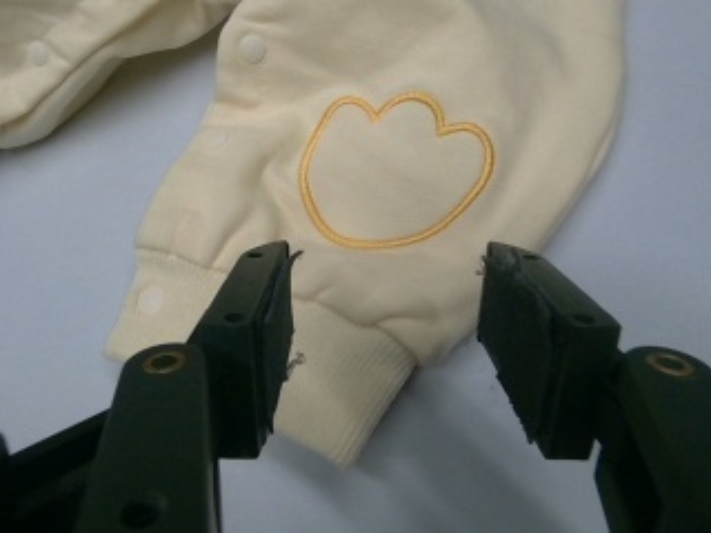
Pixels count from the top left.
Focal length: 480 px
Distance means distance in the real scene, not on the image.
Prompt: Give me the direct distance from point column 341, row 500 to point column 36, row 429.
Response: ~0.100 m

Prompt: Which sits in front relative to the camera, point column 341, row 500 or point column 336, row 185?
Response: point column 341, row 500

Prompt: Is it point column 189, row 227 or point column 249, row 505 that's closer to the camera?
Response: point column 249, row 505

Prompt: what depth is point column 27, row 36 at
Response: ~0.201 m

